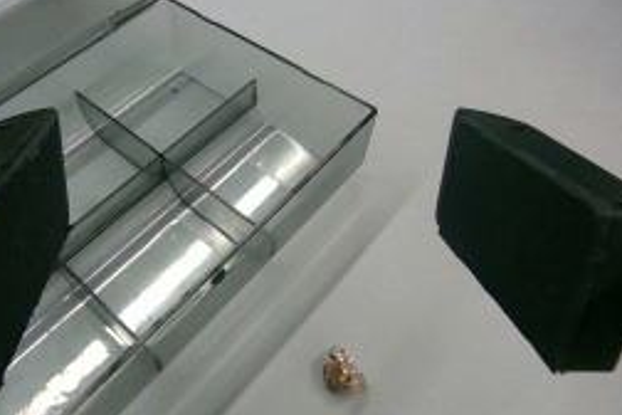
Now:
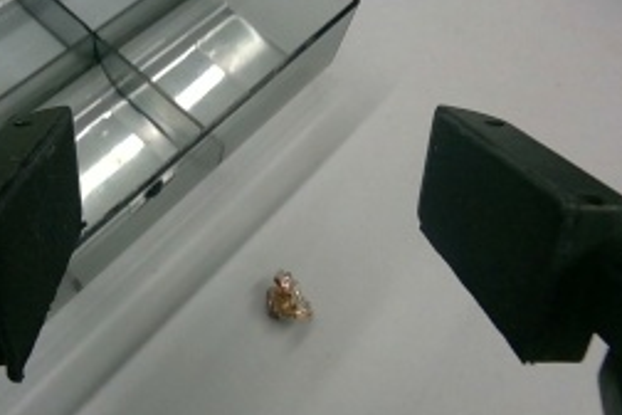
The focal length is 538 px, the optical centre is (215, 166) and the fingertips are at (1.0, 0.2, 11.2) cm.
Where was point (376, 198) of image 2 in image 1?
[416, 278]
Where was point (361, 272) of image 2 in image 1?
[409, 346]
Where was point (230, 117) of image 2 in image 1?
[278, 213]
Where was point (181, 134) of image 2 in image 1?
[238, 233]
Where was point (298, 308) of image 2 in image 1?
[353, 379]
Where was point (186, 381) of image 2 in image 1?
out of view
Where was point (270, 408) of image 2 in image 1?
out of view
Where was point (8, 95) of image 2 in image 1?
[93, 212]
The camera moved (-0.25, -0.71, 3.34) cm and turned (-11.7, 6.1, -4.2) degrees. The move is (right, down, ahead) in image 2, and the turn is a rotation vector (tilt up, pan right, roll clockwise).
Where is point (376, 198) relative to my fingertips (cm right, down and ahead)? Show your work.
Match in image 1: (416, 278)
Lens distortion: small
Without the rotation = (416, 278) rotated by (11.7, -6.1, 4.2) degrees = (345, 176)
Disparity in x = 345 - 376 = -31 px
Pixels from centre = 345 - 215 = 130 px
Depth = (focal length * move right - pixels from centre * move ahead) / disparity = (538 * (-0.25) - 130 * 3.34) / (-31) = (-134.5 - 434.2) / (-31) = -568.7 / (-31) = 18.3 cm
Right of the camera = (x - centre x) * depth / focal length = (376 - 215) * 18.3 / 538 = 5.5 cm
Down from the camera = (y - centre y) * depth / focal length = (198 - 166) * 18.3 / 538 = 1.1 cm
From the fingertips = (right, down, depth) - fingertips = (5.5, 1.1, 18.3) - (1.0, 0.2, 11.2) = (4.5, 0.9, 7.1) cm
Would closing now pinch that exact spot? no
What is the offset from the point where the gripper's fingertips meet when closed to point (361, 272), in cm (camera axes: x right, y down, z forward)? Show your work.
Match in image 1: (409, 346)
Lens distortion: small
Without the rotation = (409, 346) rotated by (11.7, -6.1, 4.2) degrees = (330, 237)
Disparity in y = 237 - 272 = -35 px
Pixels from centre = 237 - 166 = 71 px
Depth = (focal length * move down - pixels from centre * move ahead) / disparity = (538 * (-0.71) - 71 * 3.34) / (-35) = (-381.98 - 237.14) / (-35) = -619.12 / (-35) = 17.7 cm
Right of the camera = (x - centre x) * depth / focal length = (361 - 215) * 17.7 / 538 = 4.8 cm
Down from the camera = (y - centre y) * depth / focal length = (272 - 166) * 17.7 / 538 = 3.5 cm
From the fingertips = (right, down, depth) - fingertips = (4.8, 3.5, 17.7) - (1.0, 0.2, 11.2) = (3.8, 3.3, 6.5) cm
Would closing now pinch that exact spot? no
